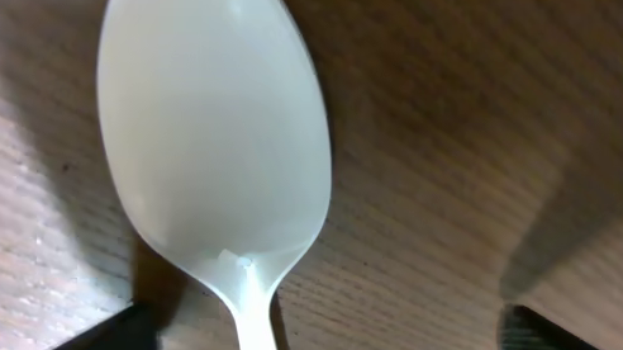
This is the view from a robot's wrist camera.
- How far is the spoon at (x=212, y=112) laterally from where the fingertips are in millimetres?
- Left by 17 millimetres.
- Check the wrist cam and decide if the hand goes up or down to aim at the spoon at (x=212, y=112).
- Up.
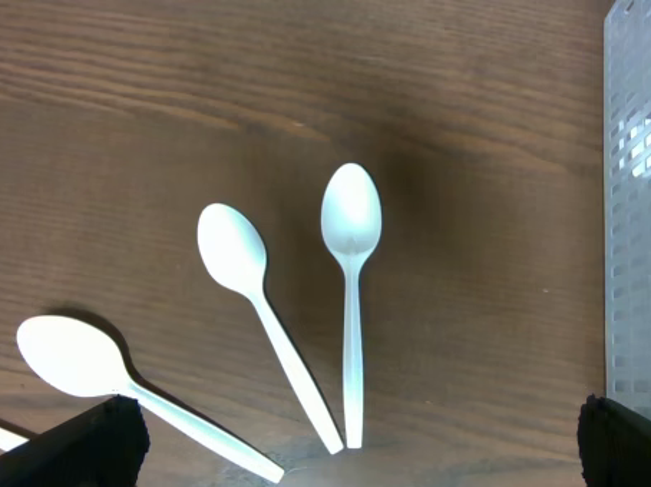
- How far is the white spoon at (x=70, y=351) laterally from where the fingertips are in millimetres?
- Left by 164 millimetres.
